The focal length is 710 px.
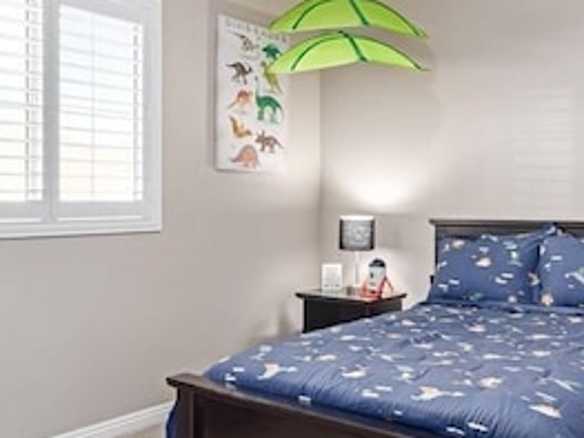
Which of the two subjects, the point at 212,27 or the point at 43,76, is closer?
the point at 43,76

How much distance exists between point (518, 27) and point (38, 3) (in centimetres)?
265

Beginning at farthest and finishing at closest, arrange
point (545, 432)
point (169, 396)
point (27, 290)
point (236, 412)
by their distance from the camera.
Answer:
point (169, 396) > point (27, 290) > point (236, 412) > point (545, 432)

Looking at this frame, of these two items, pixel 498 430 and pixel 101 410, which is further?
pixel 101 410

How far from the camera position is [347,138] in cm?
494

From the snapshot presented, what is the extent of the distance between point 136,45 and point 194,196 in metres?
0.91

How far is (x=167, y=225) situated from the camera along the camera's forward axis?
4.01 m

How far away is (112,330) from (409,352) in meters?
1.73

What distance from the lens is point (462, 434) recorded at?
198 cm

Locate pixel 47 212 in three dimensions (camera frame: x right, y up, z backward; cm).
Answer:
(-117, 3, -345)

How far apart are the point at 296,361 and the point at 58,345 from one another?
147cm

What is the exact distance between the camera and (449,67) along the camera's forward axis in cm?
444

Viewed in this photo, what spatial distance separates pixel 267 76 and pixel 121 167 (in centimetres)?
127

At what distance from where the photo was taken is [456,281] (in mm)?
3830

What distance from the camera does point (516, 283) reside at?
366 cm

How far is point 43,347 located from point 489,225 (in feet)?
8.34

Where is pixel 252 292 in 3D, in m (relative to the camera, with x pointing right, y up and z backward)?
(-0.25, -0.47, -4.56)

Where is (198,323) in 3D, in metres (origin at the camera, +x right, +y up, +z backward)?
(-0.54, -0.61, -4.20)

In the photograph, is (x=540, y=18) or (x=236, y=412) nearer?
(x=236, y=412)

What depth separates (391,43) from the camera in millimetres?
4739

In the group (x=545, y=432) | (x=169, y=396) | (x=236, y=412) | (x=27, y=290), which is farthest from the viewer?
(x=169, y=396)

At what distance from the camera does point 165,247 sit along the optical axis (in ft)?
13.1

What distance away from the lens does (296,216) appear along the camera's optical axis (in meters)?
4.91
